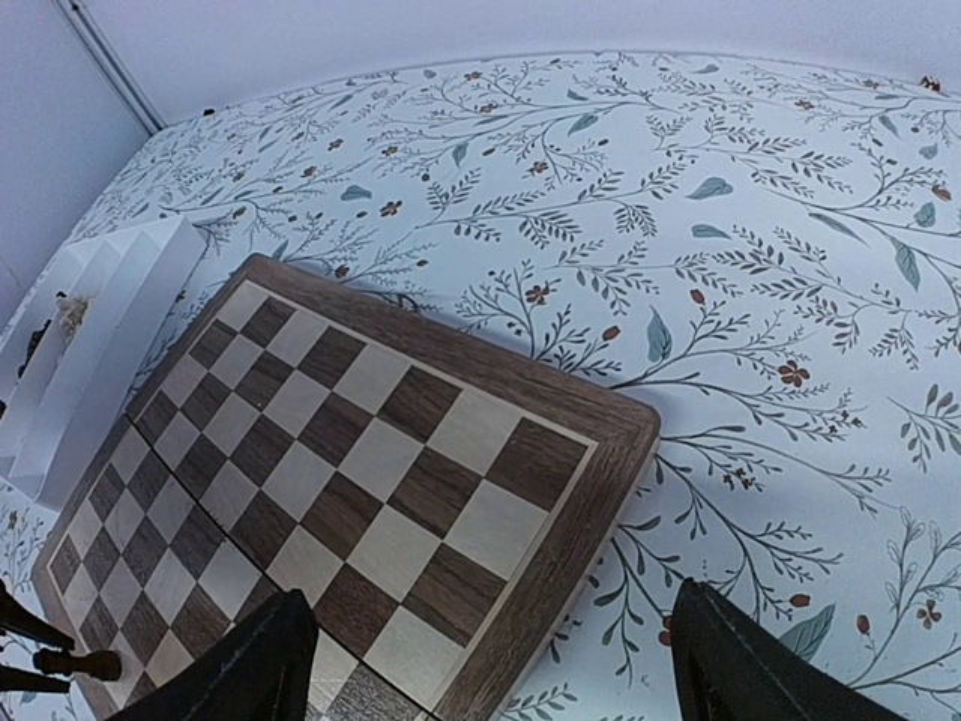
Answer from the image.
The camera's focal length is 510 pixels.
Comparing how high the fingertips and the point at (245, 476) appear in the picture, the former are lower.
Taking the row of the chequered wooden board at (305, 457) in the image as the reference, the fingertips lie below it.
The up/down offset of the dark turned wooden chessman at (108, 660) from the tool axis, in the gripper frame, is 128 mm down.
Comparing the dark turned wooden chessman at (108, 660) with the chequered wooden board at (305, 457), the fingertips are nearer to the chequered wooden board.
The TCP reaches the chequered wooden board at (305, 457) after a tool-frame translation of 83 mm left, 50 mm down and 122 mm forward.
